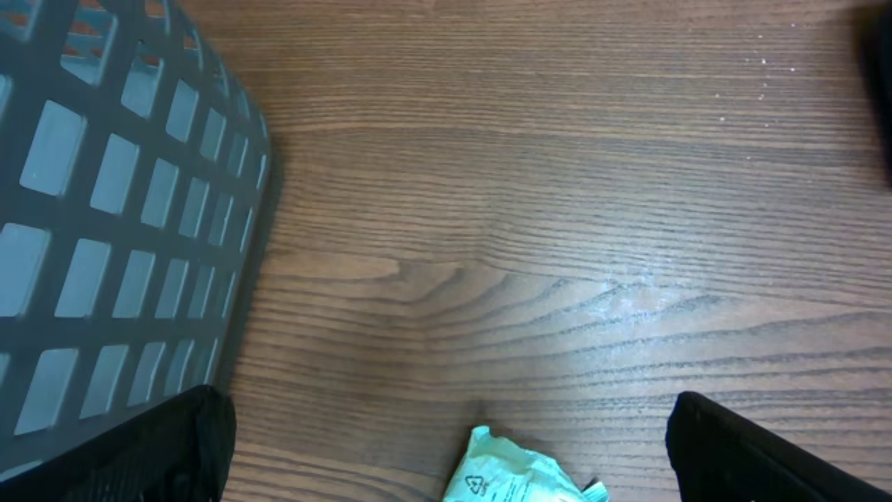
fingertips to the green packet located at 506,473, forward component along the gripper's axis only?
3.5 inches
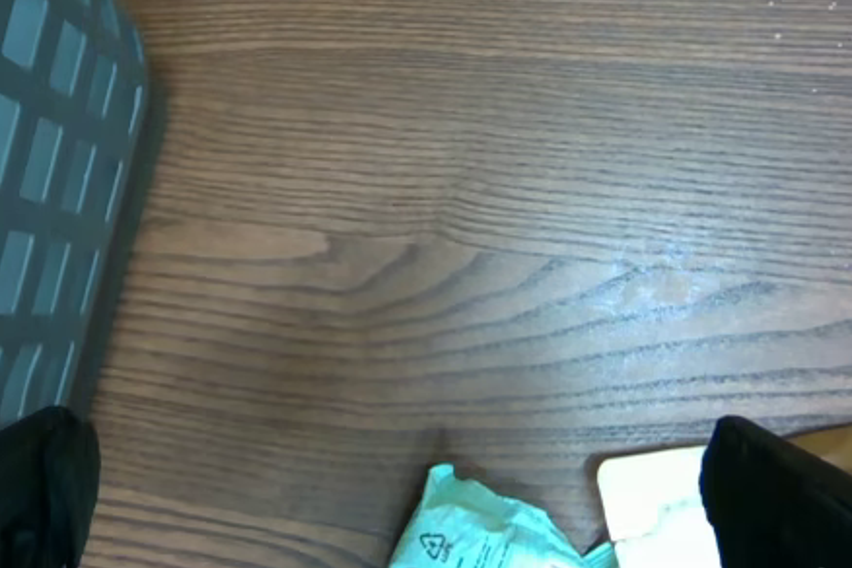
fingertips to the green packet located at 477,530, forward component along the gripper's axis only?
3.5 inches
